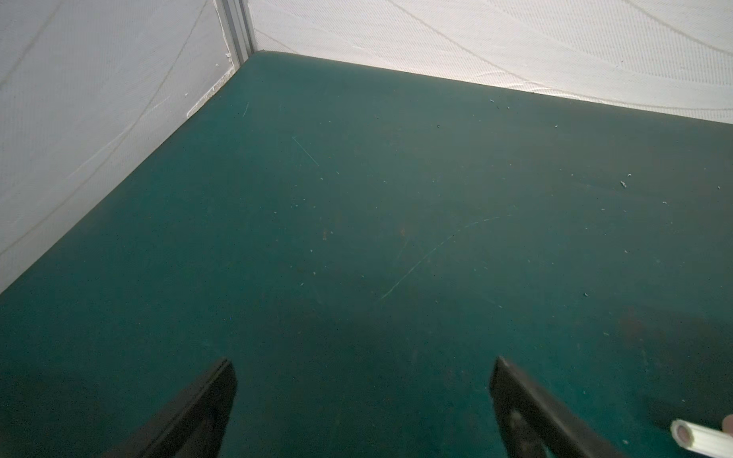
**The spot at (178, 388) or the spot at (100, 210): which one is nearer the camera? Reply in plain English.**
Should be the spot at (178, 388).

**The spot at (228, 301) — depth (centimetres)? Reply in plain English.**
About 17.5 centimetres from the camera.

**I want to know how far the spot at (391, 277) is from the camera. I need it in centimetres. Reply in plain English.**
Its depth is about 18.8 centimetres.

**Which is farther from the spot the photo was taken from, the spot at (202, 229) or the spot at (223, 297)? Reply in plain English.**
The spot at (202, 229) is farther.

**The spot at (588, 348) is how far from the camera (centimetres)? Reply in plain English.**
16.4 centimetres or so.

